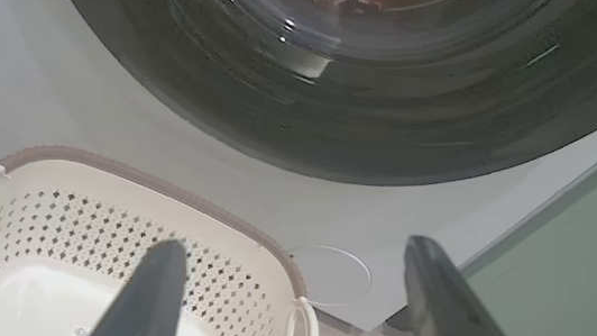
the surface at [576, 202] camera distance: 55.6 cm
the surface at [67, 175] depth (from camera): 52.9 cm
range to the surface at [472, 156]: 46.4 cm
direct distance the surface at [28, 76]–the surface at [493, 218]: 48.2 cm
the surface at [589, 89]/the surface at [28, 76] closer to camera: the surface at [589, 89]
the surface at [204, 99] depth from viewpoint: 47.1 cm
